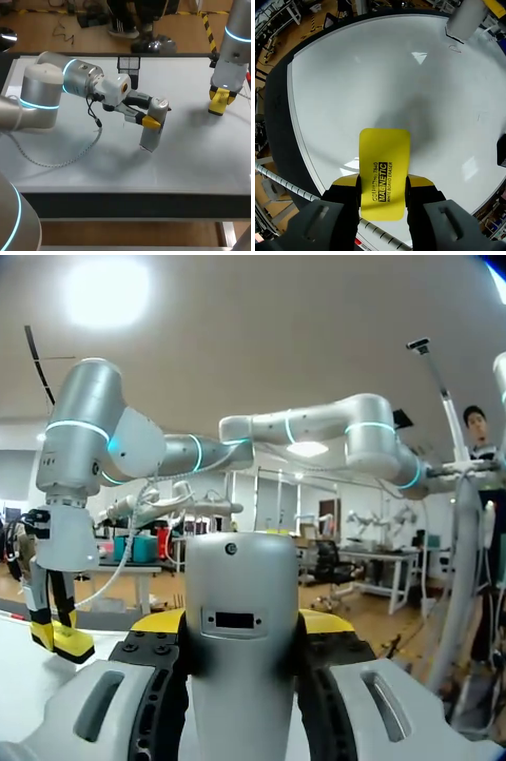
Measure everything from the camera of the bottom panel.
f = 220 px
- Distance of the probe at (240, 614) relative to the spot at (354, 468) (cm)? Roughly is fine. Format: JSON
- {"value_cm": 46}
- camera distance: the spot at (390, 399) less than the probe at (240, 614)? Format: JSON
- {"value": false}
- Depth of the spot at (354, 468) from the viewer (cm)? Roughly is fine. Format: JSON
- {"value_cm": 45}
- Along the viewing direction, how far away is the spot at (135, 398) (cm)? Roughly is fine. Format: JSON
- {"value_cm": 248}
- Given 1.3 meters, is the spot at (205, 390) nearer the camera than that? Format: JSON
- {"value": false}
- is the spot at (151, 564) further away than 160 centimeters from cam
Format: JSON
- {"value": false}
